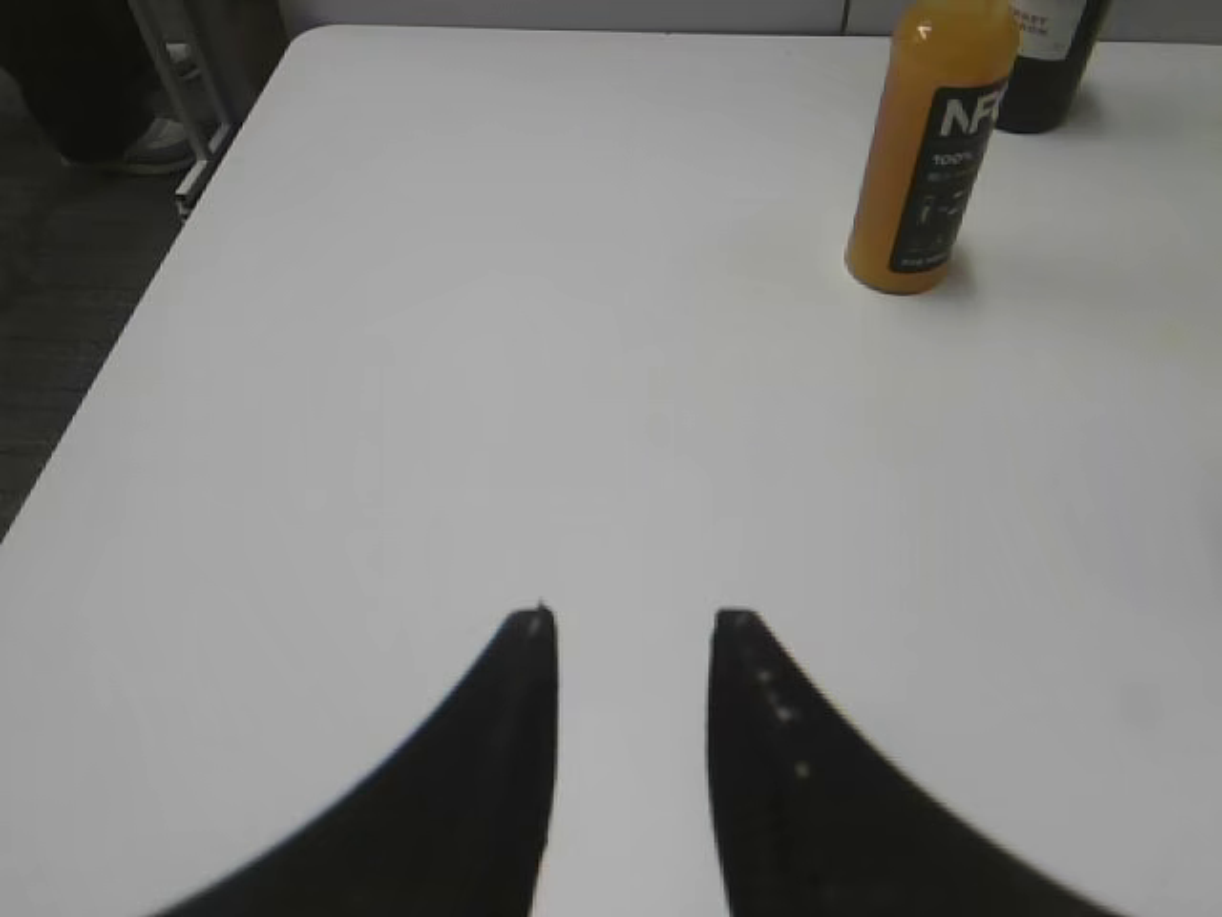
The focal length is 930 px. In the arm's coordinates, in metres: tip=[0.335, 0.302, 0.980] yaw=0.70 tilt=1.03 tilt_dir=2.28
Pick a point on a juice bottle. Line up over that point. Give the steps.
Juice bottle: at (934, 151)
Where the gripper would land: below the image
Offset right in the image ≈ 0.141 m
Offset up in the image ≈ 0.329 m
Image right, in the arm's axes = (cos(yaw), sin(yaw)) = (cos(0.70), sin(0.70)) = (0.765, 0.644)
Image up, in the arm's axes = (-sin(yaw), cos(yaw)) = (-0.644, 0.765)
Move = offset right × image right + offset up × image up = 0.141 × (0.765, 0.644) + 0.329 × (-0.644, 0.765) = (-0.104, 0.342) m
Target = tip + move = (0.335, 0.302) + (-0.104, 0.342) = (0.231, 0.644) m
Distance to move = √((-0.104)² + 0.342²) = 0.357 m
Lined up before moving (within 0.02 m)? 0.357 ≥ 0.02, so no
